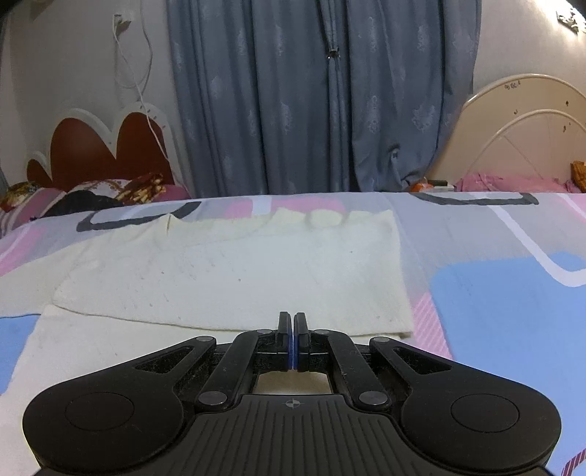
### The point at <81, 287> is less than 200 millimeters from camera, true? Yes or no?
No

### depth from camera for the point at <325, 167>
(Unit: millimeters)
~1176 millimeters

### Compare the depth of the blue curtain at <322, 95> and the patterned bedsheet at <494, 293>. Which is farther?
The blue curtain

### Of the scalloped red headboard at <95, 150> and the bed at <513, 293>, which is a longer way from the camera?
The scalloped red headboard

